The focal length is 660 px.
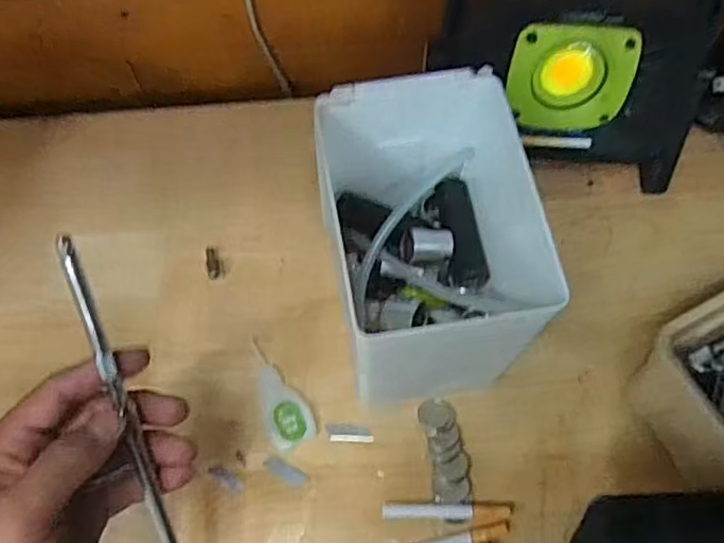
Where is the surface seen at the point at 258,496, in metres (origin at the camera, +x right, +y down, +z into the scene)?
(-0.070, 0.152, 0.442)

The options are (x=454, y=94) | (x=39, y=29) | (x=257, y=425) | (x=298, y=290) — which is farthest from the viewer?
(x=39, y=29)

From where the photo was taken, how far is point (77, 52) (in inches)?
23.11

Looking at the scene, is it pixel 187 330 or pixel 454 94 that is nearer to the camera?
pixel 454 94

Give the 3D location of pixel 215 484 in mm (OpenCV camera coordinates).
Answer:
(-99, 145, 444)

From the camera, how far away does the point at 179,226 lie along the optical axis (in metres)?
0.526

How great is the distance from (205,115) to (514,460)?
0.374 meters

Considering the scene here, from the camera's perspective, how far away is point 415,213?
494 mm

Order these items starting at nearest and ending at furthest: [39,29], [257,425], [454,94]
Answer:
[454,94] → [257,425] → [39,29]

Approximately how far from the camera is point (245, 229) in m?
0.529

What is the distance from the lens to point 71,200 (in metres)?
0.531

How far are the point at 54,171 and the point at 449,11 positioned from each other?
1.124 feet

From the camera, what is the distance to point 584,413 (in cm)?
47.2

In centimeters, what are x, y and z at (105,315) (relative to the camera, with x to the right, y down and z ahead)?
(-19.0, 3.3, 48.3)

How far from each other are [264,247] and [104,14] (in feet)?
0.797

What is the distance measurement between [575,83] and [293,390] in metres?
0.301

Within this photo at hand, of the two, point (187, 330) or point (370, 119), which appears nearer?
point (370, 119)

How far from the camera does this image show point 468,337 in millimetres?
364

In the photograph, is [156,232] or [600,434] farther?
[156,232]

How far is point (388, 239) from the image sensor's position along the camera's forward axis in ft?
1.494

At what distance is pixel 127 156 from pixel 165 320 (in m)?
0.156

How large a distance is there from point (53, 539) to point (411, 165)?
12.14 inches

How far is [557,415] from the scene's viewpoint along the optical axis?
18.63 inches
